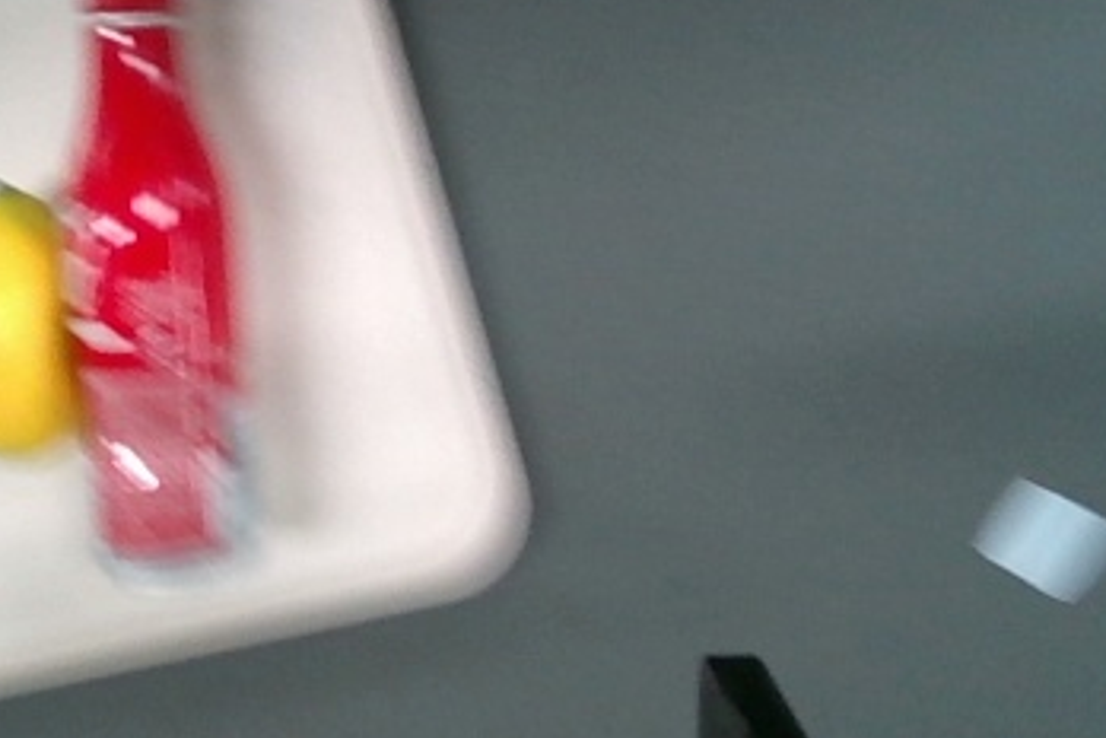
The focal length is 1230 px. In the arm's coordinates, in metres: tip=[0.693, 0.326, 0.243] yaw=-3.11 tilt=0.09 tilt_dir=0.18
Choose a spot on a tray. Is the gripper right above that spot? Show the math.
Tray: at (440, 291)
Where the gripper would land: (446, 316)
Gap right in the picture ≈ -0.002 m
Gap up in the picture ≈ 0.008 m
Picture right, in the arm's axes = (cos(yaw), sin(yaw)) = (cos(-3.11), sin(-3.11)) = (-1.000, -0.032)
Picture up, in the arm's axes = (-sin(yaw), cos(yaw)) = (0.032, -1.000)
Move = gap right × picture right + gap up × picture up = -0.002 × (-1.000, -0.032) + 0.008 × (0.032, -1.000) = (0.002, -0.008) m
Target = tip + move = (0.693, 0.326) + (0.002, -0.008) = (0.695, 0.318) m
Distance to move = √(0.002² + (-0.008)²) = 0.008 m
Lined up (within 0.02 m)? 0.008 < 0.02, so yes
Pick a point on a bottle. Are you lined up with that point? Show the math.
Bottle: at (147, 310)
Where the gripper would land: (446, 316)
Gap right in the picture ≈ -0.085 m
Gap up in the picture ≈ 0.011 m
Picture right, in the arm's axes = (cos(yaw), sin(yaw)) = (cos(-3.11), sin(-3.11)) = (-1.000, -0.032)
Picture up, in the arm's axes = (-sin(yaw), cos(yaw)) = (0.032, -1.000)
Move = gap right × picture right + gap up × picture up = -0.085 × (-1.000, -0.032) + 0.011 × (0.032, -1.000) = (0.085, -0.008) m
Target = tip + move = (0.693, 0.326) + (0.085, -0.008) = (0.778, 0.318) m
Distance to move = √(0.085² + (-0.008)²) = 0.085 m
Lined up (within 0.02 m)? 0.085 ≥ 0.02, so no
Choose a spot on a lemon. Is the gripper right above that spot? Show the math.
Lemon: at (4, 319)
Where the gripper would land: (446, 316)
Gap right in the picture ≈ -0.128 m
Gap up in the picture ≈ 0.008 m
Picture right, in the arm's axes = (cos(yaw), sin(yaw)) = (cos(-3.11), sin(-3.11)) = (-1.000, -0.032)
Picture up, in the arm's axes = (-sin(yaw), cos(yaw)) = (0.032, -1.000)
Move = gap right × picture right + gap up × picture up = -0.128 × (-1.000, -0.032) + 0.008 × (0.032, -1.000) = (0.128, -0.004) m
Target = tip + move = (0.693, 0.326) + (0.128, -0.004) = (0.821, 0.322) m
Distance to move = √(0.128² + (-0.004)²) = 0.128 m
Lined up (within 0.02 m)? 0.128 ≥ 0.02, so no
